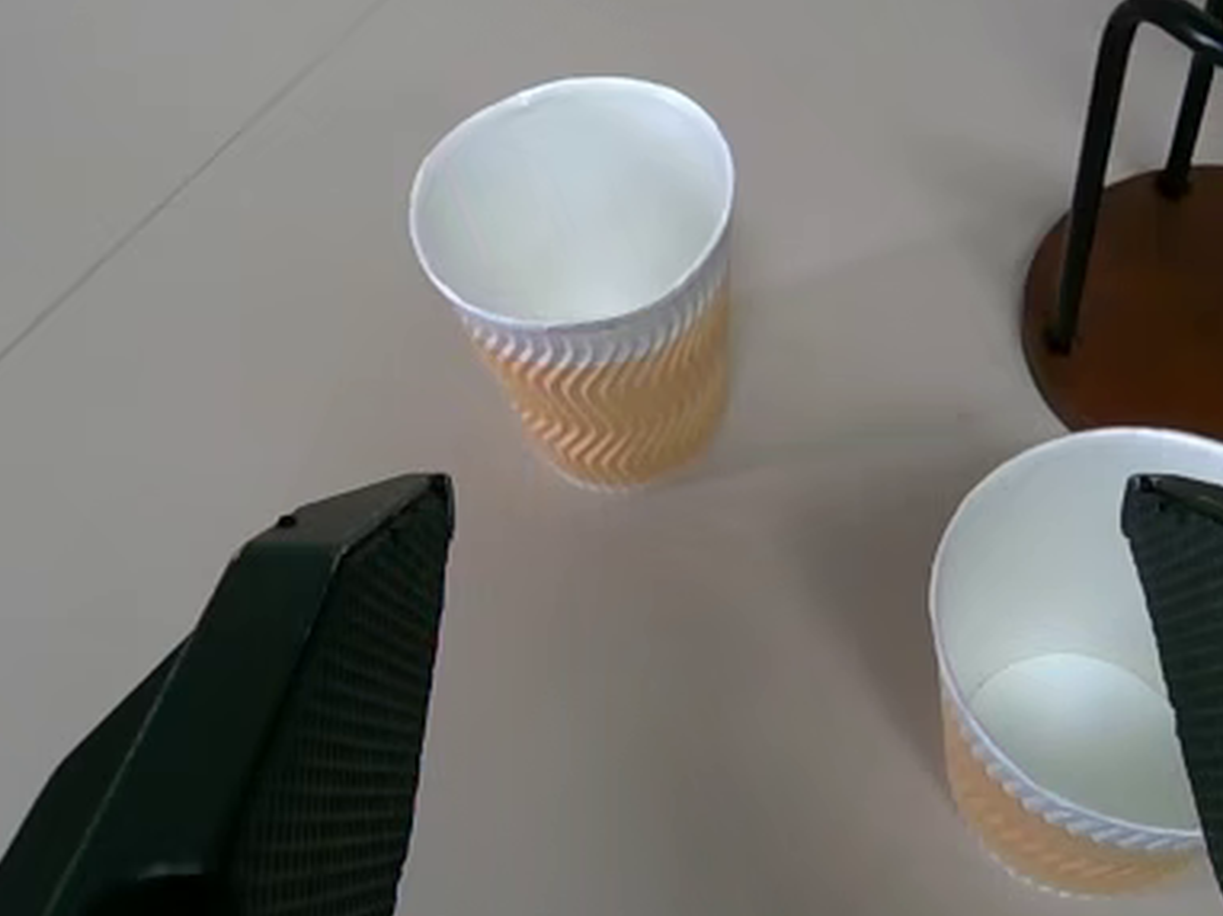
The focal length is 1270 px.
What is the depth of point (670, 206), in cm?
30.9
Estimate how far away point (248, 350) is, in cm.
39.2
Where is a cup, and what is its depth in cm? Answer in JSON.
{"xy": [568, 219], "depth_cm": 31.9}
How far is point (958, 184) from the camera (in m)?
0.382
